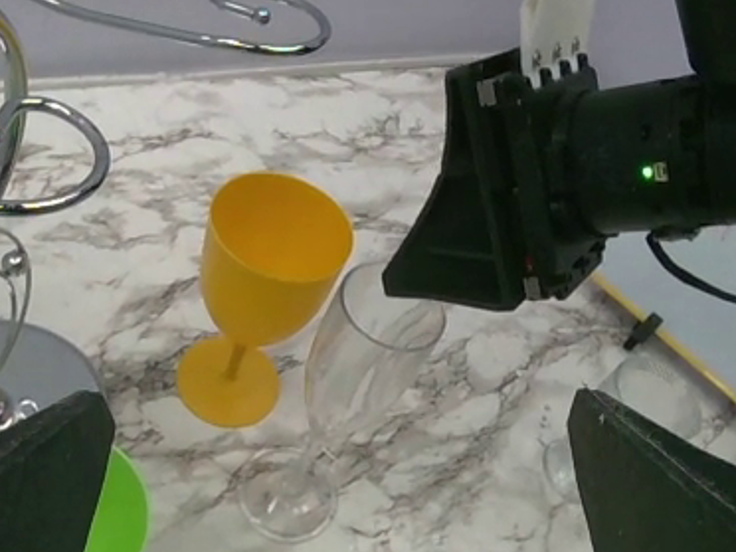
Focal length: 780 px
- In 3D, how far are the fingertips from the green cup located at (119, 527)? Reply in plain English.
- About 206 millimeters.
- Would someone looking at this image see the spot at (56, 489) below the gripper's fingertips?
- Yes.
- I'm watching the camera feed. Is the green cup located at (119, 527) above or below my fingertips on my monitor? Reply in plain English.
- The green cup located at (119, 527) appears below the fingertips in the photo.
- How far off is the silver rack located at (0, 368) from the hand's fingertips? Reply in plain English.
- 403 millimeters from the fingertips.
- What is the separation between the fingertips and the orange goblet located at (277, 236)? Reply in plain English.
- Something like 341 millimeters.
